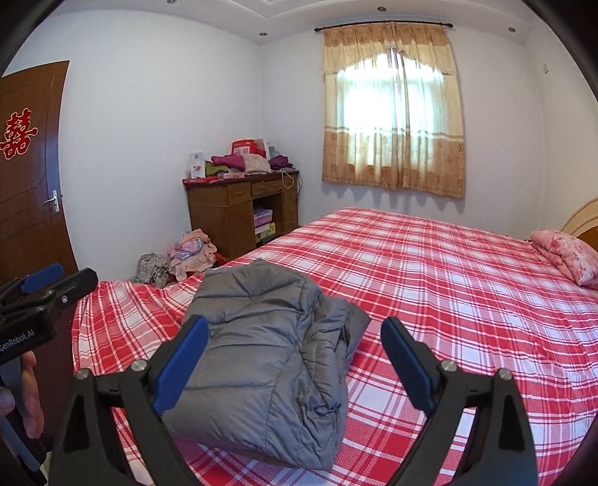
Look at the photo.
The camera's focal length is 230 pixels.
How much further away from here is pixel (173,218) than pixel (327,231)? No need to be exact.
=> 91 centimeters
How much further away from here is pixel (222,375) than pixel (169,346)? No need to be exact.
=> 14 centimeters
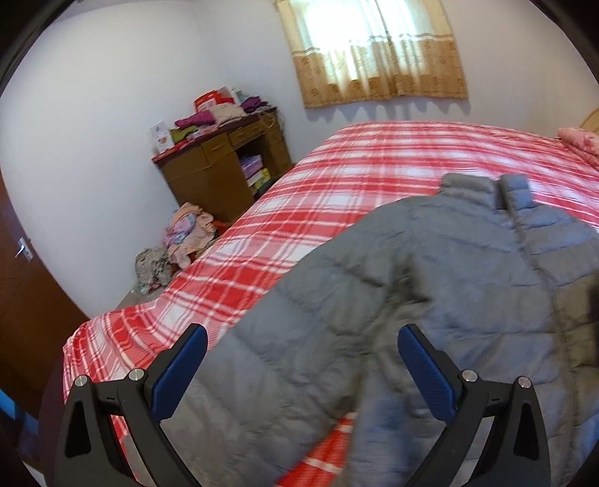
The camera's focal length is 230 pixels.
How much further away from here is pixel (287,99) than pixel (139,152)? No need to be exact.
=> 56 centimeters
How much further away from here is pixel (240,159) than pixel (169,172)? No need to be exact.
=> 34 centimeters
